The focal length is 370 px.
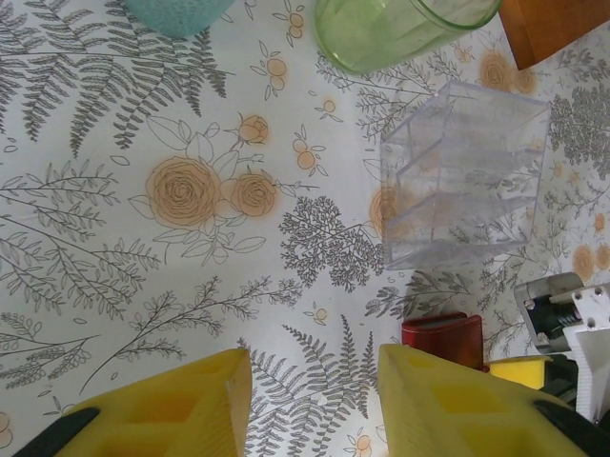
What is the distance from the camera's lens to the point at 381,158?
10.63 inches

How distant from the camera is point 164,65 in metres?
0.205

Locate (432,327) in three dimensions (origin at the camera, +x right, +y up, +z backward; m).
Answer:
(0.089, -0.071, -0.267)

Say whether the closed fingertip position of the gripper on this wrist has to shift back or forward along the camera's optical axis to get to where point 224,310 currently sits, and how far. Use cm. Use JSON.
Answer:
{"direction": "forward", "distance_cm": 12.4}

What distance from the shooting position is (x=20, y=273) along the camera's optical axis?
174 mm

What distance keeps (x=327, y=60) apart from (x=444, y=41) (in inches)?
3.26

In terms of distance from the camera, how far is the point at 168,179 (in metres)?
0.205

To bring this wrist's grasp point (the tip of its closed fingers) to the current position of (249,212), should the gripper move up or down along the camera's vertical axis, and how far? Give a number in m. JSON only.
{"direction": "up", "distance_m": 0.044}

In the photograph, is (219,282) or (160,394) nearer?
(160,394)

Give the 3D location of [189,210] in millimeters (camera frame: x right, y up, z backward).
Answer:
(-67, 10, -210)

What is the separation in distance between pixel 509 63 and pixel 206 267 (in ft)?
1.070

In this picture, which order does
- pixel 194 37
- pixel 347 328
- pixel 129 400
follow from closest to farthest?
pixel 129 400, pixel 194 37, pixel 347 328

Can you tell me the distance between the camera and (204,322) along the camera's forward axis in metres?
0.213

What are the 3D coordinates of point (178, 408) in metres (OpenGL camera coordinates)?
(-0.026, -0.036, -0.073)

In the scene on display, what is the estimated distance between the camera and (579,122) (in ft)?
1.280

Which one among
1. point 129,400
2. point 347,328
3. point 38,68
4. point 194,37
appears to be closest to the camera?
point 129,400

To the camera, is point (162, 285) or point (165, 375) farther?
point (162, 285)

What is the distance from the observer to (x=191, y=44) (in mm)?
211

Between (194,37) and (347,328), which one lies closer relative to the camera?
(194,37)

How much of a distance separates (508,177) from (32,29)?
0.354m

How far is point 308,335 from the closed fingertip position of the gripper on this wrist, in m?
0.153

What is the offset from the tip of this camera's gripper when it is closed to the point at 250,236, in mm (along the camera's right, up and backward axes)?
(-37, 30, -132)

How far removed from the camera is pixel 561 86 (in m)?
0.377

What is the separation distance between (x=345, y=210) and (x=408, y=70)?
124mm

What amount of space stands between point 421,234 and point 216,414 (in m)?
0.244

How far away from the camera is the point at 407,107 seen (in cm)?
28.3

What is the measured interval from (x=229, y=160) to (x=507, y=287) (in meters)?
0.270
